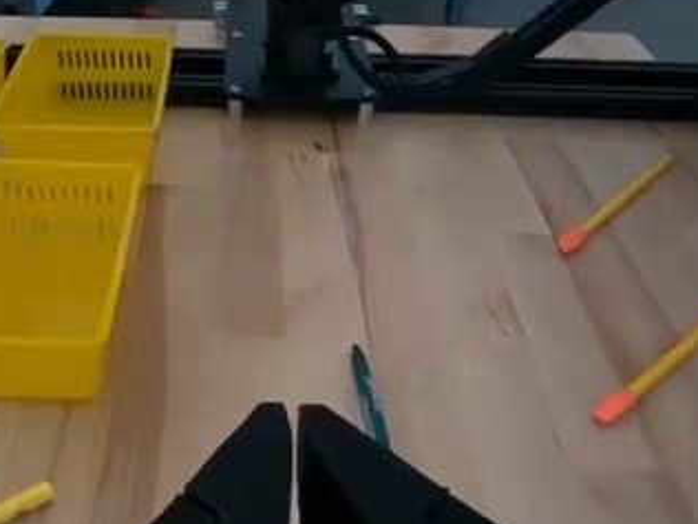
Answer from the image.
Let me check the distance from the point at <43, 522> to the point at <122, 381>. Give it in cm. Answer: 8.9 cm.
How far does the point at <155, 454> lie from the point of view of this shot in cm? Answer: 33.1 cm.
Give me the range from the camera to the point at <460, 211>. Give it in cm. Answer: 52.5 cm.
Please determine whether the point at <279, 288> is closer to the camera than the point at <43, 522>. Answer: No.
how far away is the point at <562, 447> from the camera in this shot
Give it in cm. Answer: 37.3 cm.
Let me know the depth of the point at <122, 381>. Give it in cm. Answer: 36.4 cm.
